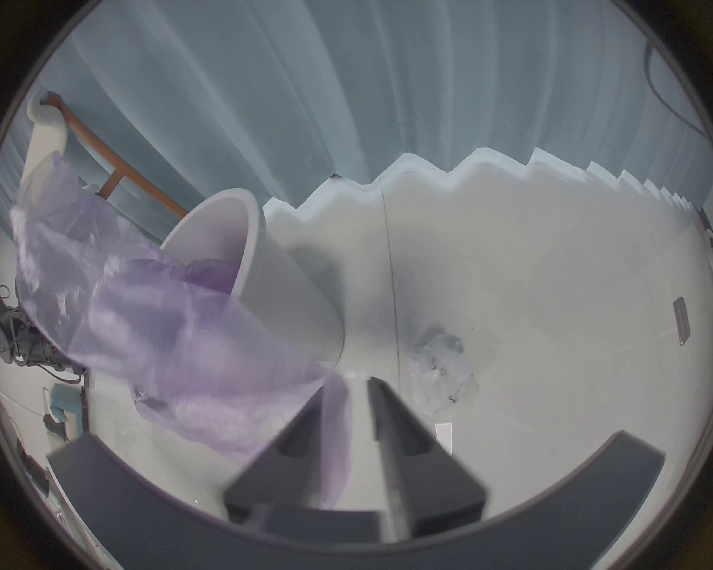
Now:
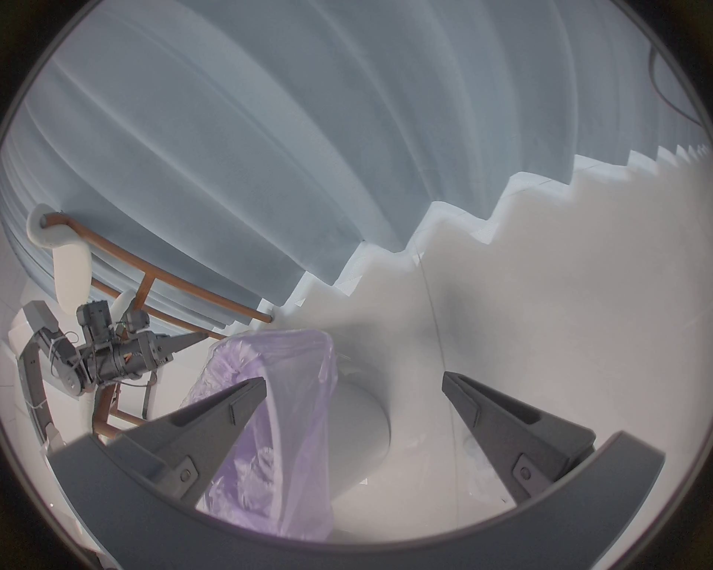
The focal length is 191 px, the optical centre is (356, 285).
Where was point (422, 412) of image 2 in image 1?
[369, 321]
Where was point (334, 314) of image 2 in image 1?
[294, 237]
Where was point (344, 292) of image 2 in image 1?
[307, 219]
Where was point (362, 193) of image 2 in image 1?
[346, 120]
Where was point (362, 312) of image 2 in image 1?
[322, 235]
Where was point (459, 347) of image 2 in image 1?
[409, 266]
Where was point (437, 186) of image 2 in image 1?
[411, 138]
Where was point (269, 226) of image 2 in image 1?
[253, 132]
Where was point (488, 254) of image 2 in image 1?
[444, 198]
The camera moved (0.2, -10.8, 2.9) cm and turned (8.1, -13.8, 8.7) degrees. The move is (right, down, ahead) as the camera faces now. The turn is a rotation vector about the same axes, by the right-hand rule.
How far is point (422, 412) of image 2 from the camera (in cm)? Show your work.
Match in image 1: (369, 321)
Lens distortion: too large to triangulate
Depth by eye ≈ 25.7 cm
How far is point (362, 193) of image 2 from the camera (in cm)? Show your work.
Match in image 1: (346, 120)
Lens distortion: too large to triangulate
Depth by eye ≈ 29.4 cm
